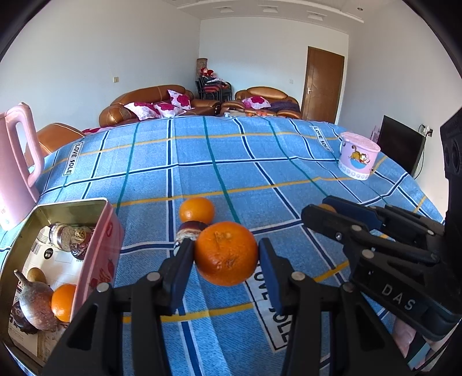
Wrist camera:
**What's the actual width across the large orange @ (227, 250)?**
1.6 inches

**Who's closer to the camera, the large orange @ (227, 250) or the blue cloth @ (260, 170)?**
the large orange

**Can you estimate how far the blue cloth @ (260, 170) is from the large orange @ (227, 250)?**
8.7 inches

